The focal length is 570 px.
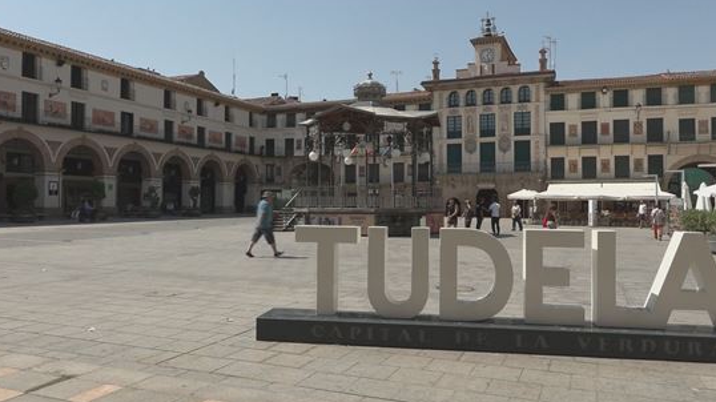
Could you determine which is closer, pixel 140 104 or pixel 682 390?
pixel 682 390

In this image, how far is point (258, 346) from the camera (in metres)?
5.57

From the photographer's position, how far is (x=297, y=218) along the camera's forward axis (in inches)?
986

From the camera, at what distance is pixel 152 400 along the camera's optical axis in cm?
412

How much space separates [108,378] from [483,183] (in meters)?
42.4

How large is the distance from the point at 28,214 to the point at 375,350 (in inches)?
1200

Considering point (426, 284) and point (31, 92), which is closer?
point (426, 284)

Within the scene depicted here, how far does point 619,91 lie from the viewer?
138 feet

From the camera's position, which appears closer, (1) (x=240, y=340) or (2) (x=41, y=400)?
(2) (x=41, y=400)

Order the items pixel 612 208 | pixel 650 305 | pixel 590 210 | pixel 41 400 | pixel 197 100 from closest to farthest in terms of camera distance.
pixel 41 400, pixel 650 305, pixel 590 210, pixel 612 208, pixel 197 100

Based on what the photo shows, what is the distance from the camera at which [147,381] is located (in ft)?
14.9

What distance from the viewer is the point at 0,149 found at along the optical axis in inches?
1374

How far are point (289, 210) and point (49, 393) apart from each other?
865 inches

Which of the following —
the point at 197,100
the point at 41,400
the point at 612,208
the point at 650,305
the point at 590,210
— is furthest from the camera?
the point at 197,100

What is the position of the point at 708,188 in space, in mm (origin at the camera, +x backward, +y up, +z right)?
(-20868, 466, 12936)

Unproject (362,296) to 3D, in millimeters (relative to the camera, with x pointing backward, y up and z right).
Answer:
(-8097, -1339, 67)

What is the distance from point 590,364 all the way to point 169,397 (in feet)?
11.3

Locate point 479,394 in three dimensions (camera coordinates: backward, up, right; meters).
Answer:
(-4.20, -1.42, 0.89)

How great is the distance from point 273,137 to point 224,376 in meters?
53.3

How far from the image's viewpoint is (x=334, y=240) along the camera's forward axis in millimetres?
5784

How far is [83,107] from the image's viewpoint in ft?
125

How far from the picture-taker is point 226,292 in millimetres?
8625

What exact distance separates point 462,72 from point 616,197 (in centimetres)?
2056
